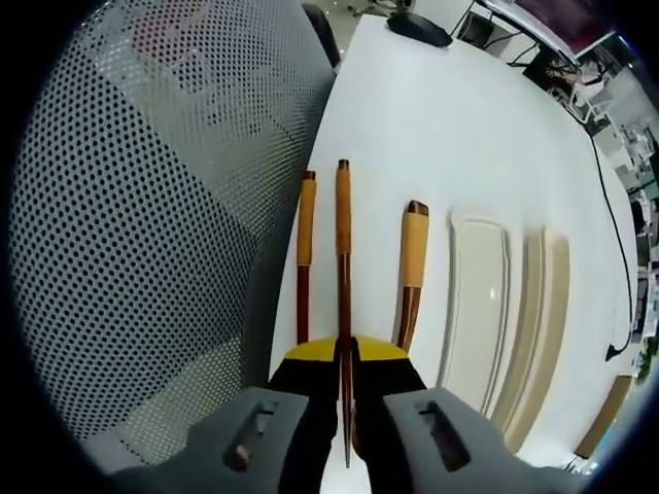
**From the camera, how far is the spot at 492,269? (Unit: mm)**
133 mm.

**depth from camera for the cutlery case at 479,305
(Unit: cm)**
13 cm.

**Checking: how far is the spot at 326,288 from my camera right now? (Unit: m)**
0.13 m.

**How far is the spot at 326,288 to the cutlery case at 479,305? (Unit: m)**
0.11 m.

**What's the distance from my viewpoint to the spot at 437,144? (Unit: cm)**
15 cm.

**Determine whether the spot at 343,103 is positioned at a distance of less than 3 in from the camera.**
No.

